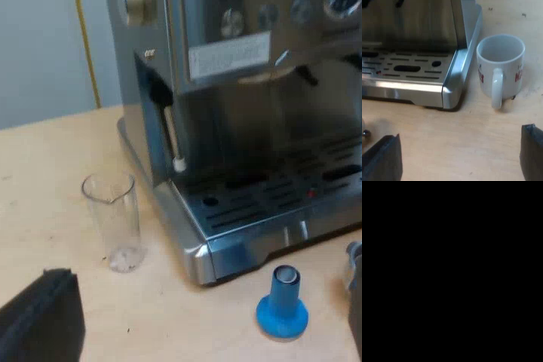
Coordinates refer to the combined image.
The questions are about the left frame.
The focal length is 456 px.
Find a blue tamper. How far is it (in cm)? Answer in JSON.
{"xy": [283, 301], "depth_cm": 42.1}
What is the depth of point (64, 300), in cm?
10.5
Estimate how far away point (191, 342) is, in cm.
44.3
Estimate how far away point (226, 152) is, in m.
0.559
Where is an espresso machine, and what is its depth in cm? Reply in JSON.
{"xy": [260, 114], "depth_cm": 54.7}
